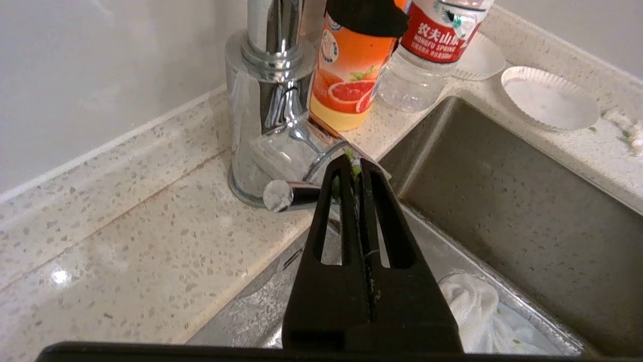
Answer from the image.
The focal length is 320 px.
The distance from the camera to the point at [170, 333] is 18.6 centimeters.
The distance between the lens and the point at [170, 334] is 18.6 centimeters.
